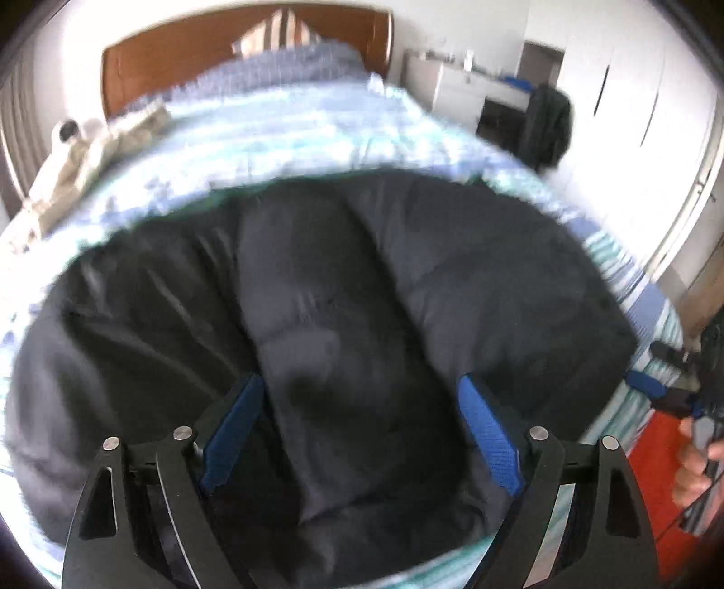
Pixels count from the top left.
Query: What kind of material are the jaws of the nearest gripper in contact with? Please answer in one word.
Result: Fabric
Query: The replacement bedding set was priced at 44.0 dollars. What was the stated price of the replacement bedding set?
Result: 44.0 dollars
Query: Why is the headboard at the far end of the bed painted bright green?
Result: It is not green; it is brown.
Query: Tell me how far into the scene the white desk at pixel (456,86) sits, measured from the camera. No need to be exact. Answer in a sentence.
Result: It's about 125 centimetres away.
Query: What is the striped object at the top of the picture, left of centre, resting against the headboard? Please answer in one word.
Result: Pillow
